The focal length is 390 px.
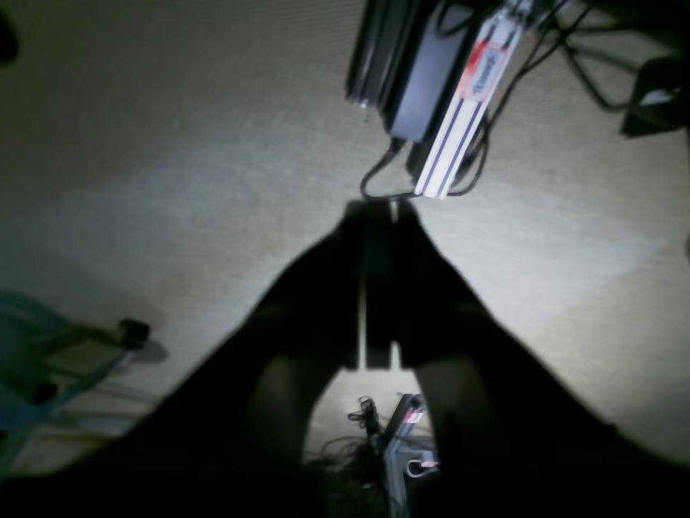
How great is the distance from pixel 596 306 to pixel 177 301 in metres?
1.115

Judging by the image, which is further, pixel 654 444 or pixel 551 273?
pixel 654 444

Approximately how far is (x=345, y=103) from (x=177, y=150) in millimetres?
333

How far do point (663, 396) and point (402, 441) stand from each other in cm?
96.7

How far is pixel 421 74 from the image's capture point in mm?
609

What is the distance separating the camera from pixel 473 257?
0.903 metres

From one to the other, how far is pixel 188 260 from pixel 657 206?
106.2 centimetres

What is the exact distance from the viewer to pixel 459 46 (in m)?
0.580

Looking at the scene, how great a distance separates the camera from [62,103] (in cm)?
72.8

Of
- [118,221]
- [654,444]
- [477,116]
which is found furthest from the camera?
[654,444]

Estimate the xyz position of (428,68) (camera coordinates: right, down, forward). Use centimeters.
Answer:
(13.2, -29.7, 60.2)

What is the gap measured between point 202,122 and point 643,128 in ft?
2.670

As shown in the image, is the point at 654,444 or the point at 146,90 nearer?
the point at 146,90

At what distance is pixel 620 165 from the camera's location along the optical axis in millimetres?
729

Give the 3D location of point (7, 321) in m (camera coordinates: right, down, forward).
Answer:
(-0.906, 0.170, 1.126)

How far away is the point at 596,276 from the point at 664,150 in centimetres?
34.2

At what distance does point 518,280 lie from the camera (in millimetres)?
948

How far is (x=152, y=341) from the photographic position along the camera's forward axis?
1163 mm

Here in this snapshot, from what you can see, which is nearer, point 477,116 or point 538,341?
point 477,116

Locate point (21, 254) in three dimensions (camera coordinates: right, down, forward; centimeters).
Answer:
(-74.2, -1.0, 96.4)

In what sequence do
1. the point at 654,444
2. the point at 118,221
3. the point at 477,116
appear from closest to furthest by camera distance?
1. the point at 477,116
2. the point at 118,221
3. the point at 654,444

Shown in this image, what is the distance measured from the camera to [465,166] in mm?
751

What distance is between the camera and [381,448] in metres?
1.467
